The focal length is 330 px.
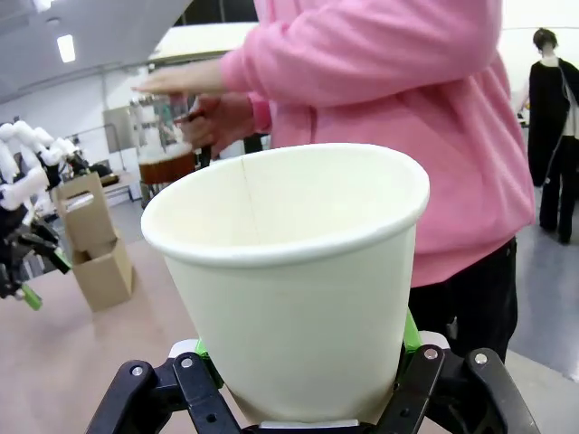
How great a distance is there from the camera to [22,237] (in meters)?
0.356

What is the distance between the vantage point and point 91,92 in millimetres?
4957

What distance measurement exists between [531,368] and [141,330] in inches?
57.91

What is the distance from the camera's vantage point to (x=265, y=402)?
87mm

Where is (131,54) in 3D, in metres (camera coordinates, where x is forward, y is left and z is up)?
(4.658, 2.693, 2.896)

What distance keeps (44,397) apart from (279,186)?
428 mm

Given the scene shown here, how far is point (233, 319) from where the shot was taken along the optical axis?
0.071 meters

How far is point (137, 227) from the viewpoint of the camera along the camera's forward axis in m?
3.754

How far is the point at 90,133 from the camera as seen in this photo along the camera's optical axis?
5131 millimetres

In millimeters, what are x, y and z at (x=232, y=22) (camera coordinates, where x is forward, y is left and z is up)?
(5644, 1141, 4025)

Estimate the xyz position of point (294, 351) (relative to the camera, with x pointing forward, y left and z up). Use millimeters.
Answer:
(73, -1, -30)

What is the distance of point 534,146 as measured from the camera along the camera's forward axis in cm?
204.2

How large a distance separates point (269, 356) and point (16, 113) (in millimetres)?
6697

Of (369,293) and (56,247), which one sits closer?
(369,293)

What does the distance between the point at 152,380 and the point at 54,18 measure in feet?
12.355

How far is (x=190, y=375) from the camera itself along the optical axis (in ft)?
0.296

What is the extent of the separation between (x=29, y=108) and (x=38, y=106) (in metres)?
0.189

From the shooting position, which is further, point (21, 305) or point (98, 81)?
point (98, 81)

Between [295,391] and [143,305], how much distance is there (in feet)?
1.623

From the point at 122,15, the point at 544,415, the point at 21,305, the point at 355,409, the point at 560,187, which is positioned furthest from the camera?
the point at 122,15

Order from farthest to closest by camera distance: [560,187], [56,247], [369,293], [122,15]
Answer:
[122,15] > [560,187] > [56,247] > [369,293]

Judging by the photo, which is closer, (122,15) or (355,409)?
(355,409)

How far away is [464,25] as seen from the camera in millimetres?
220
